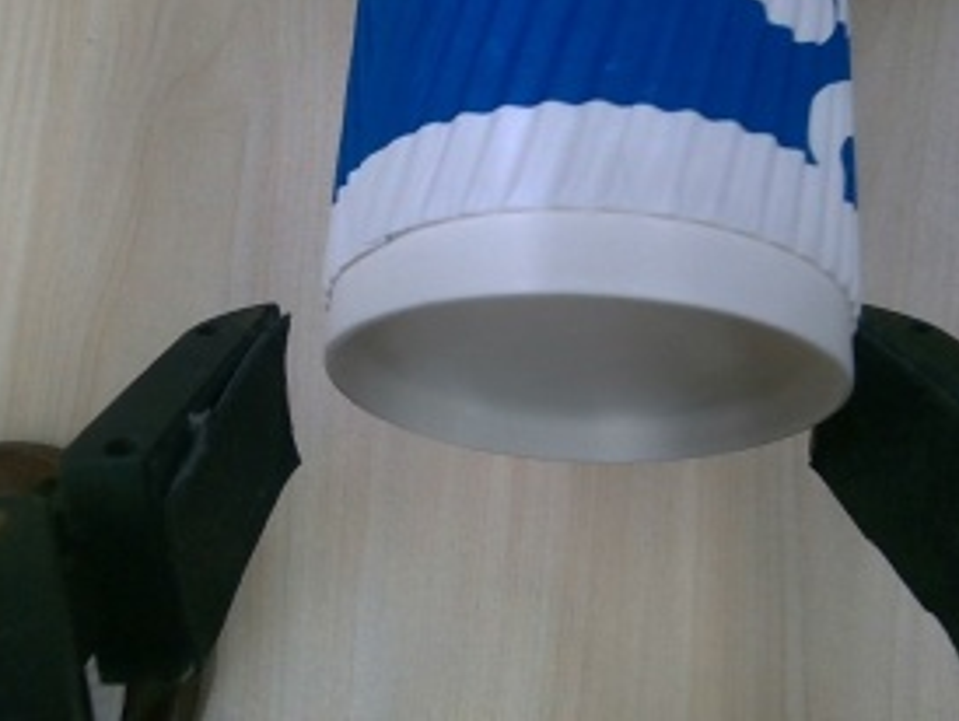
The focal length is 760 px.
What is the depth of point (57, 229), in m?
0.209
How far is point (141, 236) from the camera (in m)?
0.206
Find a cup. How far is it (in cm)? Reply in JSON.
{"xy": [596, 260], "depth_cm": 6.4}
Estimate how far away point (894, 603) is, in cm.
17.7
